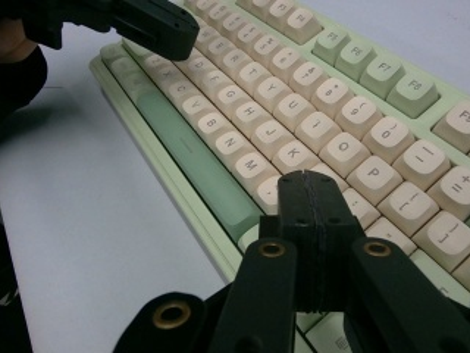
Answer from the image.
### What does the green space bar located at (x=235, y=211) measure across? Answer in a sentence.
It measures about 17mm.

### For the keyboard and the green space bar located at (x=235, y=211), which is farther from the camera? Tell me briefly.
Looks like the keyboard.

